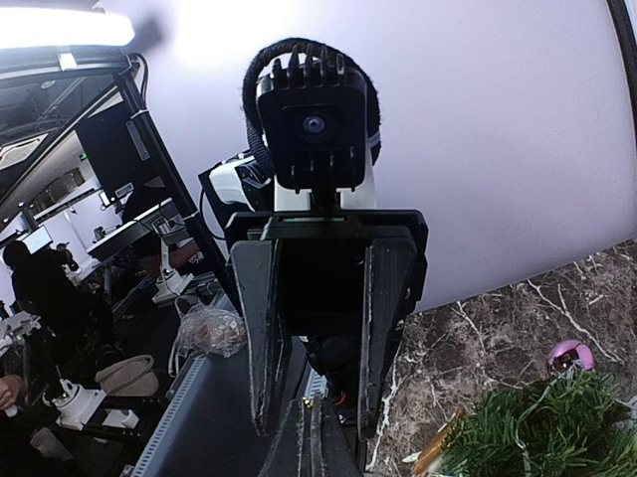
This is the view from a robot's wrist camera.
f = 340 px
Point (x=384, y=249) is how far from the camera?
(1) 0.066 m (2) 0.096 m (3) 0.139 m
3
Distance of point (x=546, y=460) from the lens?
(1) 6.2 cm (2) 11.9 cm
2
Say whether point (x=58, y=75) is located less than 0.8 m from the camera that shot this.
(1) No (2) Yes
2
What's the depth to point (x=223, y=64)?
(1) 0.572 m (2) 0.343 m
1
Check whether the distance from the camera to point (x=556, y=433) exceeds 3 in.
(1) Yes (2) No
1
